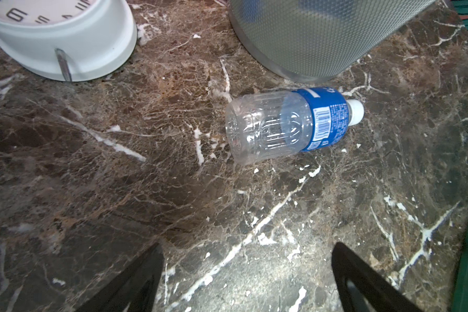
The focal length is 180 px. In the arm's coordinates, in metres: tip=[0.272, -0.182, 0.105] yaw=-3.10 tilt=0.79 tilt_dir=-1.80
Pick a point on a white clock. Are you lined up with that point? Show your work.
White clock: at (68, 41)
Spot straight below the gripper: (220, 230)
Offset right in the image ≈ -0.136 m
Offset up in the image ≈ 0.145 m
Image right, in the arm's axes = (cos(yaw), sin(yaw)) = (cos(-3.10), sin(-3.10)) = (-0.999, -0.042)
Image up, in the arm's axes = (-sin(yaw), cos(yaw)) = (0.042, -0.999)
Move = offset right * image right + offset up * image up = -0.136 * (-0.999, -0.042) + 0.145 * (0.042, -0.999) = (0.142, -0.139) m
New position = tip + move = (0.272, -0.182) + (0.142, -0.139) = (0.414, -0.321) m
Distance to move = sqrt(0.142^2 + (-0.139)^2) = 0.199 m
Lined up (within 0.02 m)? 0.199 >= 0.02, so no
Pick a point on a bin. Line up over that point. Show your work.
Bin: at (313, 35)
Spot straight below the gripper: (220, 230)
Offset right in the image ≈ 0.076 m
Offset up in the image ≈ 0.177 m
Image right, in the arm's axes = (cos(yaw), sin(yaw)) = (cos(-3.10), sin(-3.10)) = (-0.999, -0.042)
Image up, in the arm's axes = (-sin(yaw), cos(yaw)) = (0.042, -0.999)
Move = offset right * image right + offset up * image up = 0.076 * (-0.999, -0.042) + 0.177 * (0.042, -0.999) = (-0.068, -0.180) m
New position = tip + move = (0.272, -0.182) + (-0.068, -0.180) = (0.204, -0.362) m
Distance to move = sqrt((-0.068)^2 + (-0.180)^2) = 0.192 m
Lined up already (within 0.02 m)? 0.192 >= 0.02, so no
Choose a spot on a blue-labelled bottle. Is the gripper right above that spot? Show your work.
Blue-labelled bottle: at (291, 122)
Spot straight below the gripper: (220, 230)
Offset right in the image ≈ 0.053 m
Offset up in the image ≈ 0.092 m
Image right, in the arm's axes = (cos(yaw), sin(yaw)) = (cos(-3.10), sin(-3.10)) = (-0.999, -0.042)
Image up, in the arm's axes = (-sin(yaw), cos(yaw)) = (0.042, -0.999)
Move = offset right * image right + offset up * image up = 0.053 * (-0.999, -0.042) + 0.092 * (0.042, -0.999) = (-0.049, -0.094) m
New position = tip + move = (0.272, -0.182) + (-0.049, -0.094) = (0.223, -0.276) m
Distance to move = sqrt((-0.049)^2 + (-0.094)^2) = 0.106 m
Lined up (within 0.02 m)? 0.106 >= 0.02, so no
